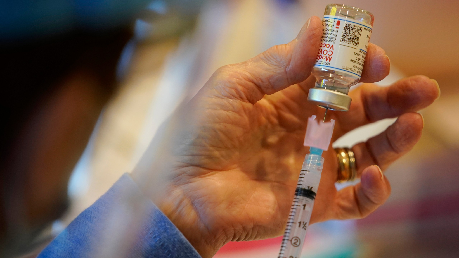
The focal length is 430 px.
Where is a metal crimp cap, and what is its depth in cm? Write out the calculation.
Position in the image: (329, 99)
Opposite edges: (308, 94), (350, 104)
Size in pixels = √((350 - 308)² + (104 - 94)²) = 43 px
Physical size ≈ 1.9 cm
Depth = focal length × physical size / size in pixels = 430 × 1.9 / 43 = 19.0 cm
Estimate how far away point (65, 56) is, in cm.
23.3
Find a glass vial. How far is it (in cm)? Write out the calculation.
Position in the image: (340, 55)
Opposite edges: (328, 107), (351, 6)
Size in pixels = √((351 - 328)² + (107 - 6)²) = 104 px
Physical size ≈ 4.5 cm
Depth = focal length × physical size / size in pixels = 430 × 4.5 / 104 = 18.6 cm
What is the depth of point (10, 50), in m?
0.22
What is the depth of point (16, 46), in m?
0.22
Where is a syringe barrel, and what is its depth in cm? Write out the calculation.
Position in the image: (311, 172)
Opposite edges: (307, 189), (315, 154)
Size in pixels = √((315 - 307)² + (189 - 154)²) = 36 px
Physical size ≈ 1.6 cm
Depth = focal length × physical size / size in pixels = 430 × 1.6 / 36 = 19.1 cm
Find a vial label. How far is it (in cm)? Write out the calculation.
Position in the image: (343, 45)
Opposite edges: (342, 74), (344, 17)
Size in pixels = √((344 - 342)² + (74 - 17)²) = 57 px
Physical size ≈ 2.5 cm
Depth = focal length × physical size / size in pixels = 430 × 2.5 / 57 = 18.9 cm
